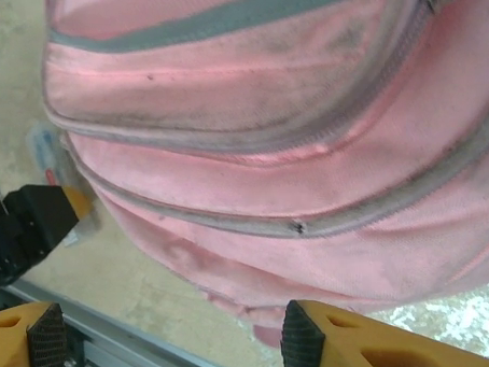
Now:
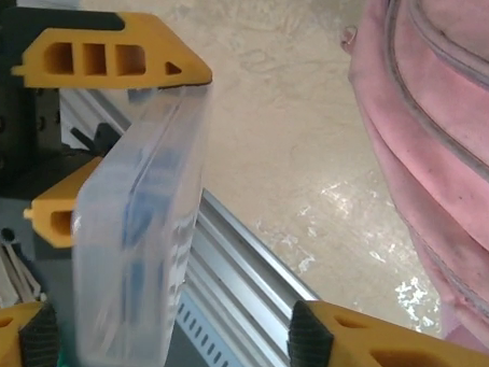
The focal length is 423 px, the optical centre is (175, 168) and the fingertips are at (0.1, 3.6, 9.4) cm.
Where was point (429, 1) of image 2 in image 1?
[50, 95]
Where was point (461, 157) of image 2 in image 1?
[128, 200]
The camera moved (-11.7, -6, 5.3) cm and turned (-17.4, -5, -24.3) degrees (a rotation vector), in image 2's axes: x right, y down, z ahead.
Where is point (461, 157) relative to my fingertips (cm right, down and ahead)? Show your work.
Same point in image 1: (128, 200)
Lens distortion: small
Without the rotation = (128, 200) rotated by (17.4, 5, 24.3) degrees = (182, 59)
Disparity in x = 182 - 461 = -279 px
Pixels from centre = 182 - 175 = 7 px
Depth = (focal length * move right - pixels from centre * move ahead) / disparity = (423 * (-11.7) - 7 * 5.3) / (-279) = (-4949.1 - 37.1) / (-279) = -4986.2 / (-279) = 17.9 cm
Right of the camera: about 12.3 cm
Down from the camera: about -0.5 cm
From the fingertips = (right, down, depth) - fingertips = (12.3, -0.5, 17.9) - (0.1, 3.6, 9.4) = (12.2, -4.1, 8.5) cm
Between the fingers? no
